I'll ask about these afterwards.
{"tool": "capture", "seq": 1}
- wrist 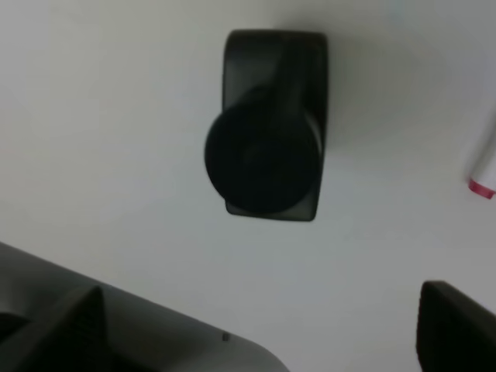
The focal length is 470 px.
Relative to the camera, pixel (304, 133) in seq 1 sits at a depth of 0.14 metres.
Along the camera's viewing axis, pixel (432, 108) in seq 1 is 0.26 metres out.
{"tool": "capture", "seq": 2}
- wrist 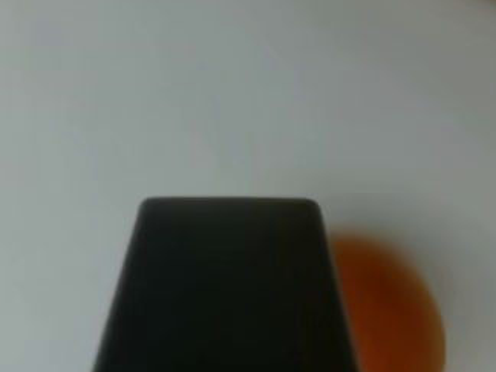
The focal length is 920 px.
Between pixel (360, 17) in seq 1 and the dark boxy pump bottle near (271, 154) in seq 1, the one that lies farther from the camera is pixel (360, 17) in seq 1.
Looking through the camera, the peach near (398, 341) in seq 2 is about 0.28 metres away.
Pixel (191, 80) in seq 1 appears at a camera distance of 0.27 metres.
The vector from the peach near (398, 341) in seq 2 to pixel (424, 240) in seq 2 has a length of 0.05 metres.
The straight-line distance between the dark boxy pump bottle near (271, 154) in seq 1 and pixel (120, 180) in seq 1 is 0.18 metres.
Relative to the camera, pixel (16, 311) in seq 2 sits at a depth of 0.33 metres.
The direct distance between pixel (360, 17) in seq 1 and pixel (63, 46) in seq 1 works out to 0.17 metres.
